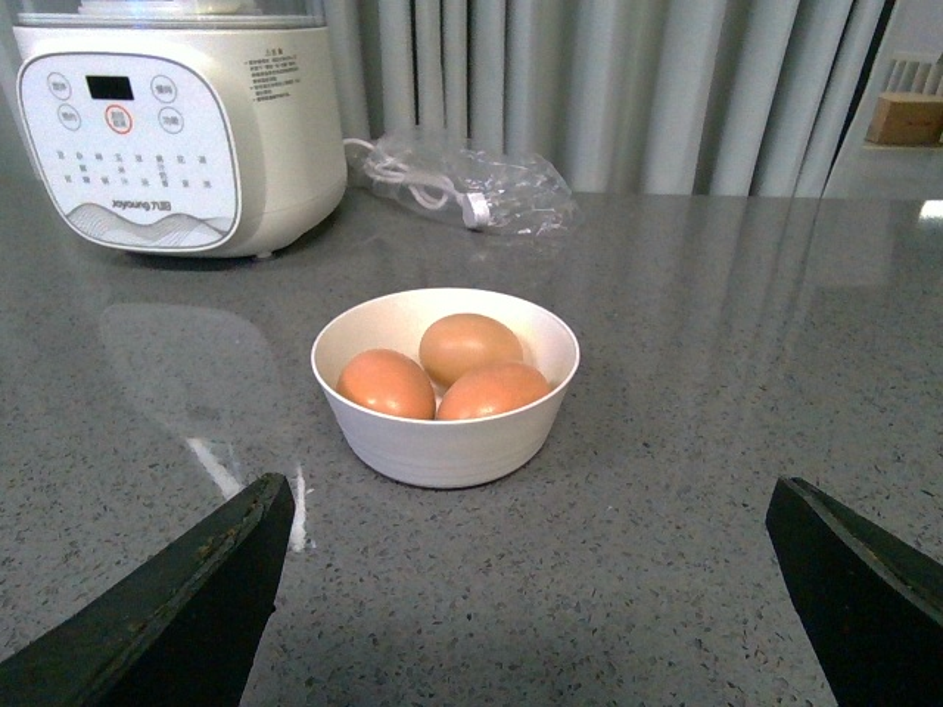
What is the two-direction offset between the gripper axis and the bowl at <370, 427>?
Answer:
You'd move 4.8 centimetres to the left and 6.6 centimetres down.
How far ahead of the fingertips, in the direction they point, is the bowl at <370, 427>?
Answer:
Close to 10.7 centimetres.
